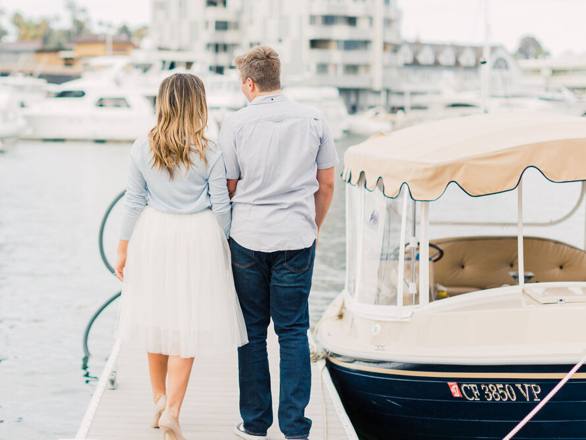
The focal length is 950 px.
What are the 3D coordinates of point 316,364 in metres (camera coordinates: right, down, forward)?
(0.21, 1.26, 8.46)

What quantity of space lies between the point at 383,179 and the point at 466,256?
2779mm

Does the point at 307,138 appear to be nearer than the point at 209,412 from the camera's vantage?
Yes

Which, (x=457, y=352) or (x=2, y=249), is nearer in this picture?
(x=457, y=352)

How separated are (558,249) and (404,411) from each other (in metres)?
2.76

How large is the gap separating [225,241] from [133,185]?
58cm

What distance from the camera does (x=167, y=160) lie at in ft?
16.1

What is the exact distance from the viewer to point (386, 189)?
6150mm

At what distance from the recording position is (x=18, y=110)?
5658 cm

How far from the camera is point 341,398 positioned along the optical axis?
24.9 feet

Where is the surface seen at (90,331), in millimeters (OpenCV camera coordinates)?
(-2601, 1431, 12182)

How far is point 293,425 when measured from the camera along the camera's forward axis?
559cm

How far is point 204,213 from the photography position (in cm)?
509

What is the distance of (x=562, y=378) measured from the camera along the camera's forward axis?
5202 millimetres

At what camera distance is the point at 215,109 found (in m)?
64.0

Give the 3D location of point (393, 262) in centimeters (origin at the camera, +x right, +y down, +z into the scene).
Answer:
(72, 31, 693)

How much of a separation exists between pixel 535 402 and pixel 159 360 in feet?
6.92

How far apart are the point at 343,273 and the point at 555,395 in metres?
11.7

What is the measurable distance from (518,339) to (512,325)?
9cm

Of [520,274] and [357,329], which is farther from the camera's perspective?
[357,329]

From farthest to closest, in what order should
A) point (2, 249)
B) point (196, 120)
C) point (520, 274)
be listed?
1. point (2, 249)
2. point (520, 274)
3. point (196, 120)

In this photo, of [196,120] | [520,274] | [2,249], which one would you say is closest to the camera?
[196,120]

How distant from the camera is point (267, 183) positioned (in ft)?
16.6
